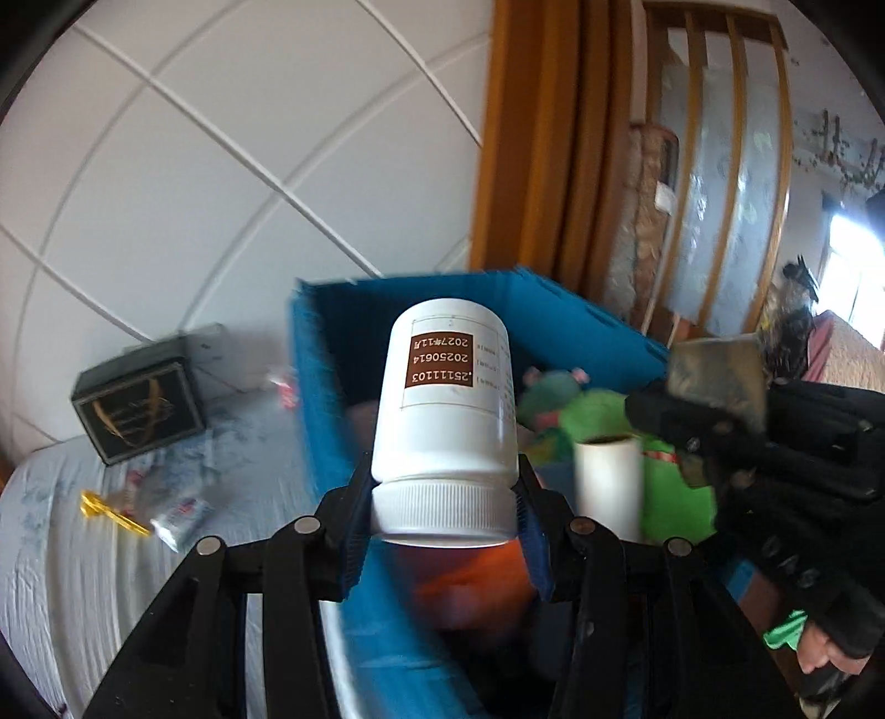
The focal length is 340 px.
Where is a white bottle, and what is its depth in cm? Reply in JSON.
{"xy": [443, 463], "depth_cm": 8.9}
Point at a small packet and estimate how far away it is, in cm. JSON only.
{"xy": [182, 517], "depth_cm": 37.3}
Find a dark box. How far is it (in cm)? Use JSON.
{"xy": [161, 402], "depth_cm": 46.4}
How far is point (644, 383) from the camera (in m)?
0.375
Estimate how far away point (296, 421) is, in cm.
62.5
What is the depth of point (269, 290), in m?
0.621
